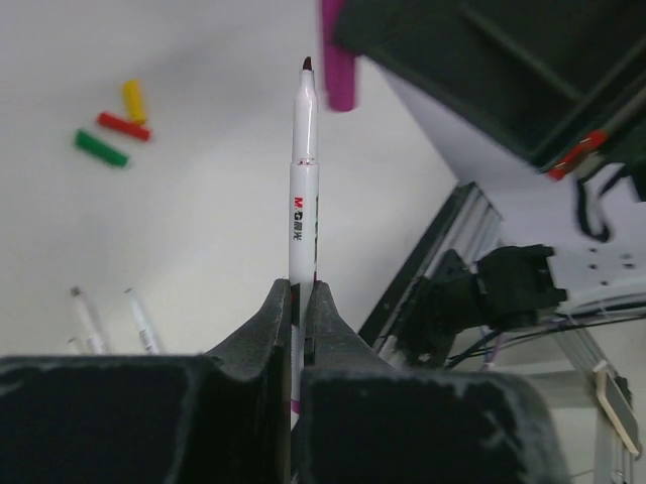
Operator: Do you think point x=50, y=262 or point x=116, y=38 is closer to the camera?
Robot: Pretty sure it's point x=50, y=262.
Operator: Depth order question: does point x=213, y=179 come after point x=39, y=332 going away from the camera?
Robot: yes
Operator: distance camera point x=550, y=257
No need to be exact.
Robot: Maybe 17 inches.
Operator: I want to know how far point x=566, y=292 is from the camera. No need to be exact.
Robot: Point x=566, y=292 sits about 16 inches away.
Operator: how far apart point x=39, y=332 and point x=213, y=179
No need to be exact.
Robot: I get 7 inches.
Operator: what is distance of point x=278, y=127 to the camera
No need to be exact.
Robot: Somewhere near 18 inches.
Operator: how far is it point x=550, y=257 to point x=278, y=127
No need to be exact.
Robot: About 13 inches, straight-line.
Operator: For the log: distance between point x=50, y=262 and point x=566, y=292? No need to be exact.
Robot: ~18 inches
